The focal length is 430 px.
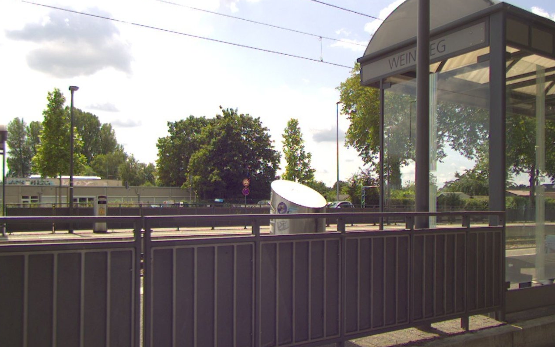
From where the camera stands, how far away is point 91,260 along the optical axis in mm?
9808

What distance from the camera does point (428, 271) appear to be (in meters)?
3.57

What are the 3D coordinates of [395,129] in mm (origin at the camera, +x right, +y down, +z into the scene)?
(9823, -3487, 37688)

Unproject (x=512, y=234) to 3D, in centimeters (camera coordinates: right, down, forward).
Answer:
(1029, 261, 1998)

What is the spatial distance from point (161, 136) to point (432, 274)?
7668 cm

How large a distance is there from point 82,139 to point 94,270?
76.4 ft

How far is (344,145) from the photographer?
45.9 m

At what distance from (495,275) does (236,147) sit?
60795 mm

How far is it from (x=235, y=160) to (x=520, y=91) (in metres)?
54.2

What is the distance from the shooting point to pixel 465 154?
45272 mm

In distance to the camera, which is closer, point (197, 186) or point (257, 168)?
point (197, 186)

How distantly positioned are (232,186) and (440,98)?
57.2 m

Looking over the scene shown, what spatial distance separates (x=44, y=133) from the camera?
92.3ft

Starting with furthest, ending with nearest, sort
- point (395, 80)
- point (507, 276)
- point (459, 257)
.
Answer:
point (395, 80), point (507, 276), point (459, 257)

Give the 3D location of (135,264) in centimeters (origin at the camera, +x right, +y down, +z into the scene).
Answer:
(-313, 191, 913)

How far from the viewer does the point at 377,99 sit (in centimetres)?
540

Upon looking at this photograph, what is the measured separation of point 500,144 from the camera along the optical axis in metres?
4.26

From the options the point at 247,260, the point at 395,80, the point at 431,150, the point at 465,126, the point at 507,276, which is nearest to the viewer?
the point at 507,276

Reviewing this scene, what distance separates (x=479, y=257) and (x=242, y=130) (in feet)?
203

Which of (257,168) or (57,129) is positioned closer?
(57,129)

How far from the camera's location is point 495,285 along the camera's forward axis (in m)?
4.07

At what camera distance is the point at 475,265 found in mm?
3900

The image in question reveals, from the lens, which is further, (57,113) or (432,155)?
(57,113)
